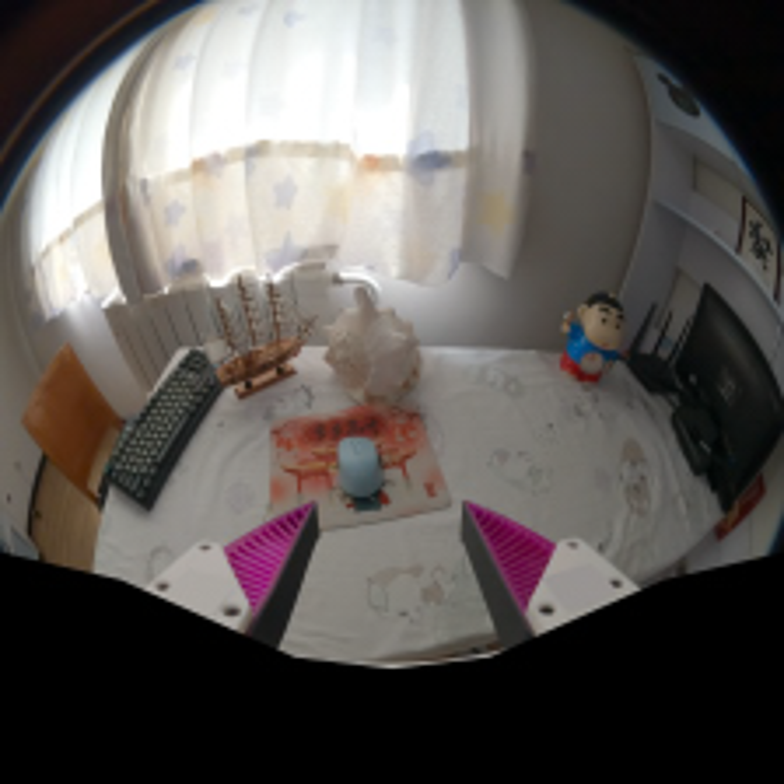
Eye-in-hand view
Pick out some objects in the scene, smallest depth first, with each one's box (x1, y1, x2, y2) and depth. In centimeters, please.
black keyboard: [98, 350, 224, 511], 38.9 cm
light blue computer mouse: [340, 438, 385, 497], 40.9 cm
red mouse pad: [270, 406, 452, 528], 44.9 cm
large white seashell: [326, 287, 420, 406], 50.7 cm
wooden model ship: [214, 276, 315, 399], 50.8 cm
cartoon boy figurine: [560, 294, 623, 382], 54.2 cm
white radiator: [105, 273, 378, 392], 73.7 cm

